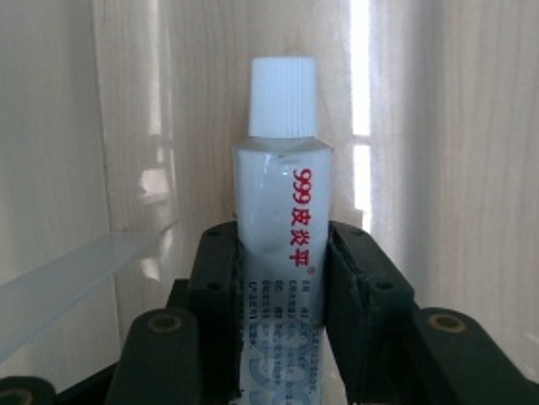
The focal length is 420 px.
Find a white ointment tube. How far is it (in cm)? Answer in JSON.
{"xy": [282, 158], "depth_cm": 8.2}
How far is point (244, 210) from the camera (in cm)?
8.8
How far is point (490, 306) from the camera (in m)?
0.125
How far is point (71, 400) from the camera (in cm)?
6.4
